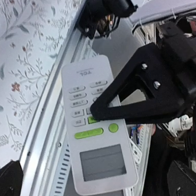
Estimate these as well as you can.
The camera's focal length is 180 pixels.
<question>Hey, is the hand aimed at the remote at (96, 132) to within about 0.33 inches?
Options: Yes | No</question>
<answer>No</answer>
